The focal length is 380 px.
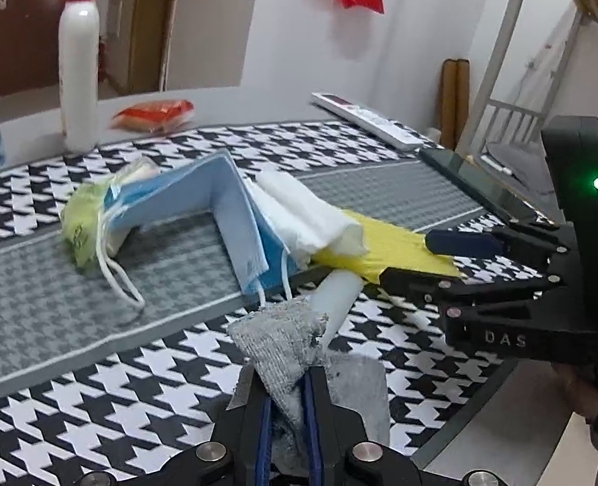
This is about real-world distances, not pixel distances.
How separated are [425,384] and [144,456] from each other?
0.147 m

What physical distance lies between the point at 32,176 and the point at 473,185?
466 mm

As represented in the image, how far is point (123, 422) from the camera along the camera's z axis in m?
0.136

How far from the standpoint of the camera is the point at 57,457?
11.4 cm

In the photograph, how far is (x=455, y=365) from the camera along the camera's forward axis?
202mm

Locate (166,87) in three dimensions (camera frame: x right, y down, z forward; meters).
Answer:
(-0.754, -0.913, 1.964)

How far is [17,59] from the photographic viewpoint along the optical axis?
2449 mm

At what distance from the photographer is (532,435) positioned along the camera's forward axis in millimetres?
169

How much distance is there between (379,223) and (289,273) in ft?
0.313

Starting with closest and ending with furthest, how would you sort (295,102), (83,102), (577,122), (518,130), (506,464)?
1. (577,122)
2. (506,464)
3. (83,102)
4. (295,102)
5. (518,130)

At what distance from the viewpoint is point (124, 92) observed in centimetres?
263.4

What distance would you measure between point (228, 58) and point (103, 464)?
154.8 centimetres

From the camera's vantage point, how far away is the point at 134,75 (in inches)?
95.64

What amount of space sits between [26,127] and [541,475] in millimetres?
568

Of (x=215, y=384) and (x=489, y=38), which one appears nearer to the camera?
(x=215, y=384)

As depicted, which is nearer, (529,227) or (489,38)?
(529,227)

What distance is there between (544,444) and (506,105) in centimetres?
163.4

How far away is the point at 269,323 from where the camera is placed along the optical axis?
117mm

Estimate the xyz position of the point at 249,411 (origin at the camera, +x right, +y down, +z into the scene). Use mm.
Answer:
(-13, 44, 92)

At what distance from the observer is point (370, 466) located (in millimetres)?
68

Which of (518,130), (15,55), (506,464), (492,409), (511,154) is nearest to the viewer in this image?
(506,464)

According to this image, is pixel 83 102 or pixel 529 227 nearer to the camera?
pixel 529 227

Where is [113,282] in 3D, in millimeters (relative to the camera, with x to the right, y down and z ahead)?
(-89, 18, 166)
